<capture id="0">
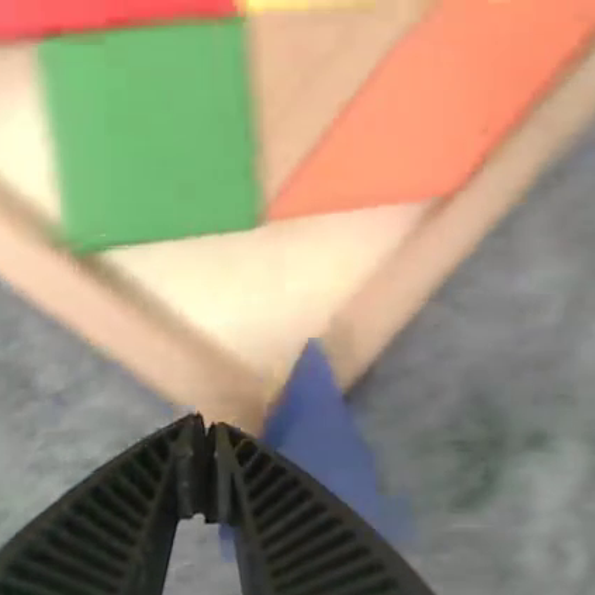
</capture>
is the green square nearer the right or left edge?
left
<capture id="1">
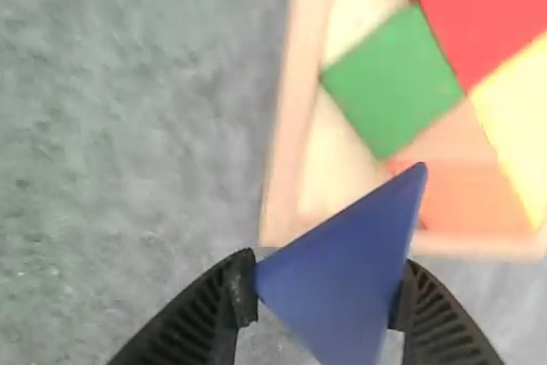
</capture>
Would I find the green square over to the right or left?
right
